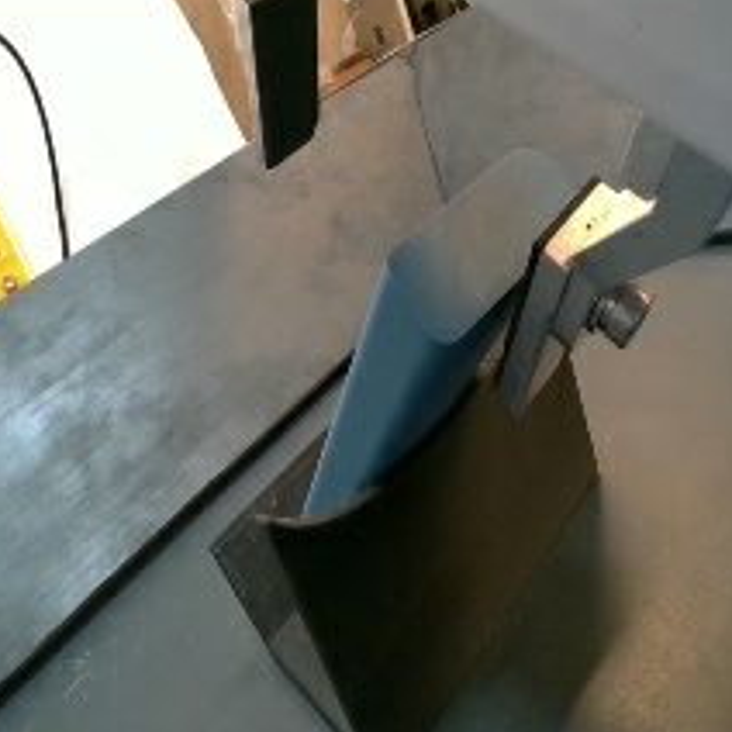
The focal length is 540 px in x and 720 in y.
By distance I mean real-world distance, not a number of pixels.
The segment joining the spot at [36, 205] and the spot at [540, 170] has a length of fifty-one centimetres.
The distance between the lens and the spot at [540, 170] is thirteen centimetres.
The camera depth at the spot at [571, 395] is twenty centimetres.
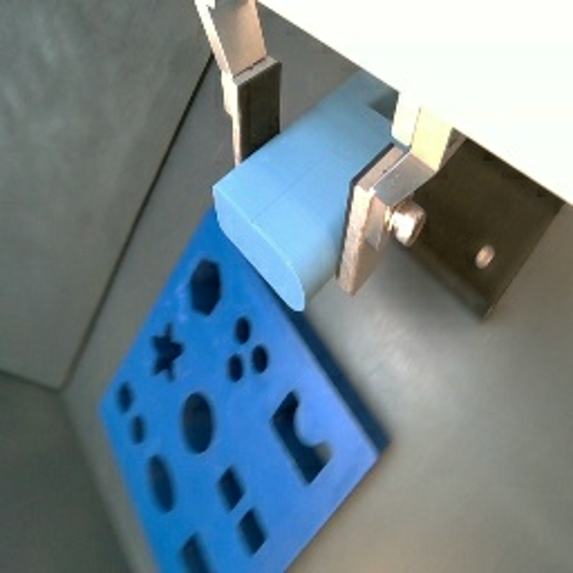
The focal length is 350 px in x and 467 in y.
The segment joining the spot at [200, 166] and the spot at [88, 493] has a length of thirty-five centimetres.
The distance between the lens and the spot at [392, 34] is seven centimetres.
The camera depth at the spot at [283, 527] is twenty-eight centimetres.
